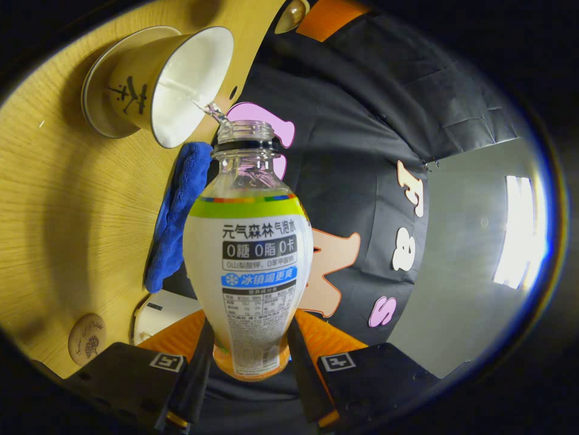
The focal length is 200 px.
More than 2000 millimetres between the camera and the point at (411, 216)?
no
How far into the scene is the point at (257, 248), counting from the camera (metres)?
0.063 metres
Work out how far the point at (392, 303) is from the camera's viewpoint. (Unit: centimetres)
88.9 centimetres
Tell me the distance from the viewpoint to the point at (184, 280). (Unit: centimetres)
50.5 centimetres
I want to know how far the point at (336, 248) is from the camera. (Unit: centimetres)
72.2 centimetres
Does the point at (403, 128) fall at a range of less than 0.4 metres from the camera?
no
